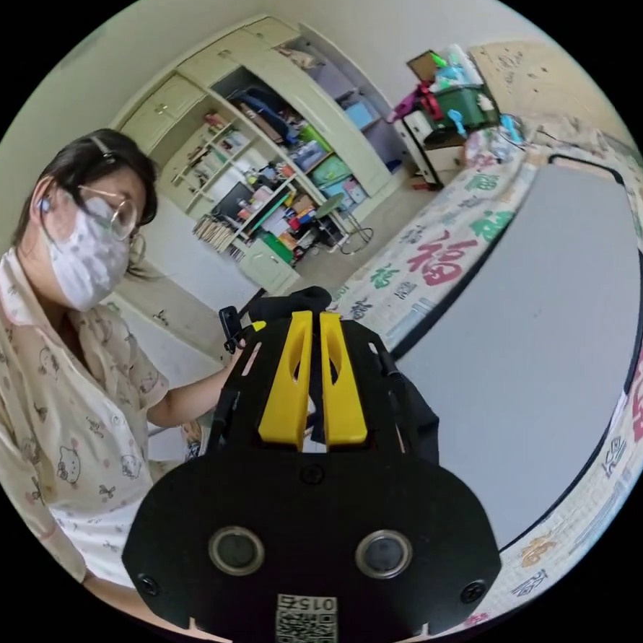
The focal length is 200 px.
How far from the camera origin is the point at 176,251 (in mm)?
3037

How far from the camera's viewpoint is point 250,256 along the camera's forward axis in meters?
3.07

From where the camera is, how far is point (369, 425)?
0.06m

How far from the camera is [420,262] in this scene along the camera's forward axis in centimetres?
86.6

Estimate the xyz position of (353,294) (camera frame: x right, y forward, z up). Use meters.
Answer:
(0.169, 1.067, 0.146)

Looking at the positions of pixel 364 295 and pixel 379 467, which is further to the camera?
pixel 364 295

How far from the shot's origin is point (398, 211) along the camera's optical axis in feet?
8.78

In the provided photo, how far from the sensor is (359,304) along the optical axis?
38.59 inches

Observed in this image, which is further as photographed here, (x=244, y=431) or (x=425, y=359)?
(x=425, y=359)

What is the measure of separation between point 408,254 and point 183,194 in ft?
12.96

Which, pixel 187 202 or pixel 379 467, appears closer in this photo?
pixel 379 467

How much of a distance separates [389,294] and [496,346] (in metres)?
0.52

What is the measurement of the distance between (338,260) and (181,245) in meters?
2.84

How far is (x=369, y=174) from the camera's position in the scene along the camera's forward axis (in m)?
2.93

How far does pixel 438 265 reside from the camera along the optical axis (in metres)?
0.78

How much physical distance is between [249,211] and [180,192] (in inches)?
61.67

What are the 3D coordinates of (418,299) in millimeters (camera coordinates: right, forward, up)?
(383, 752, 86)

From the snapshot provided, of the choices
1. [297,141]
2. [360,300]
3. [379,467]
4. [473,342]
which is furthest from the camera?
[297,141]

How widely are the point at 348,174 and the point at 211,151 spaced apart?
2.44 metres

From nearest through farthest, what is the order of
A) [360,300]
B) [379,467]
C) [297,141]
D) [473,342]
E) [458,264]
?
[379,467] < [473,342] < [458,264] < [360,300] < [297,141]

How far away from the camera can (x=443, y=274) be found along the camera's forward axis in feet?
2.40

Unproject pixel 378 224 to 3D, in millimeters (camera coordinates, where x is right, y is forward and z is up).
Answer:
(881, 2852, 1490)

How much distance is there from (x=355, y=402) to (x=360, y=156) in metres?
3.88
